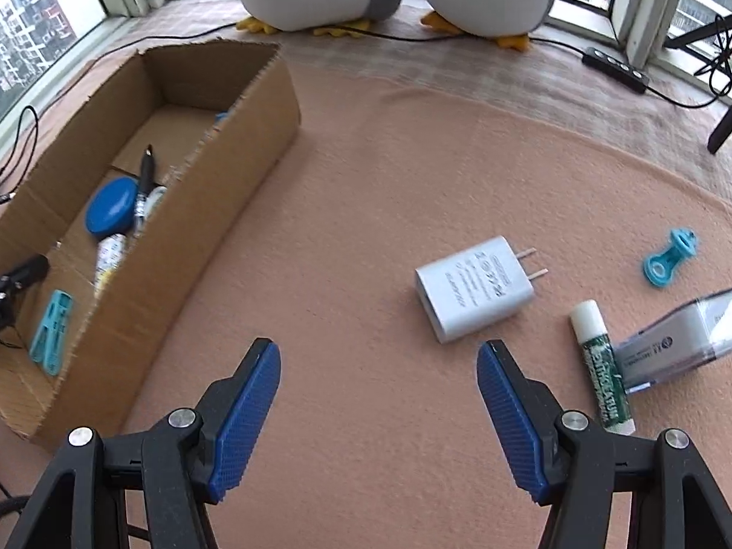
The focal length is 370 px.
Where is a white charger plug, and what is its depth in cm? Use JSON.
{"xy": [476, 288], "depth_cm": 16.3}
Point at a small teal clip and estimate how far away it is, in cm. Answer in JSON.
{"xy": [672, 258], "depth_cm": 17.8}
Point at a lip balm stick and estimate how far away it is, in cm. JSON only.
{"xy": [602, 367], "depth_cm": 14.5}
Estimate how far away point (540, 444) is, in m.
0.067
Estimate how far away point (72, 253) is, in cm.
21.5
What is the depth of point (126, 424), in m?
0.158
